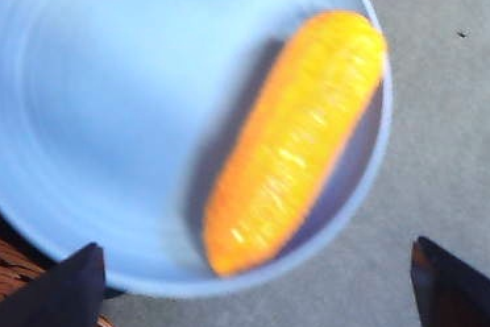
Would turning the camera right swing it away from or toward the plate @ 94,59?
Away from
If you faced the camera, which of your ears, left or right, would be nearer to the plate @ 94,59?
Right
